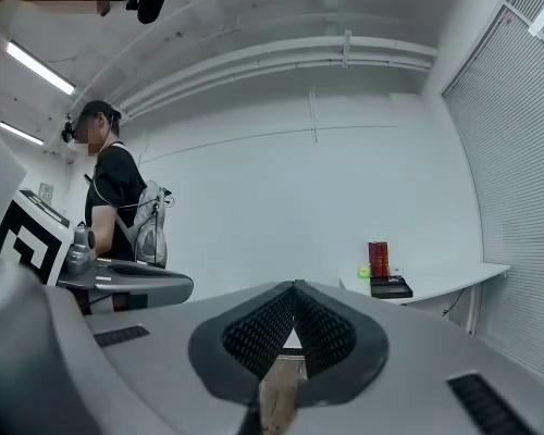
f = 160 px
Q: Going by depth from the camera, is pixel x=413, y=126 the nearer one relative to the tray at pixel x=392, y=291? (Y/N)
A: N
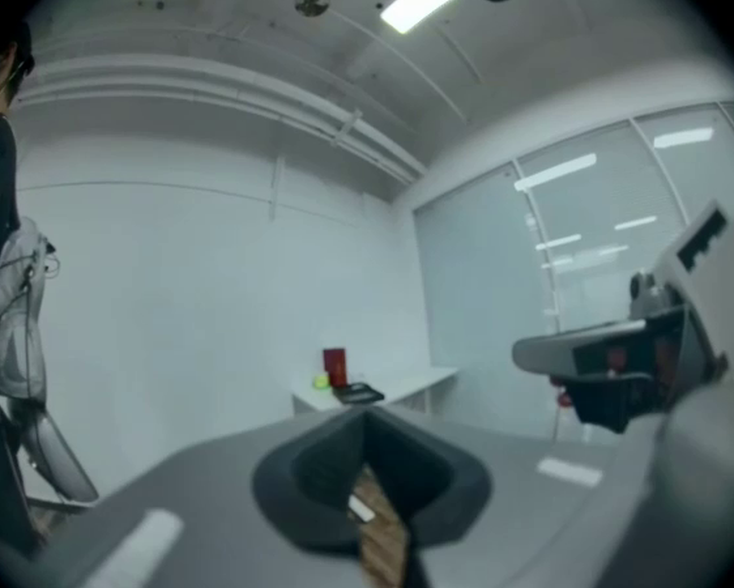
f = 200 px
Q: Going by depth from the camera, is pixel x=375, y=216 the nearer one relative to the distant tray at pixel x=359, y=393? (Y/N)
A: N
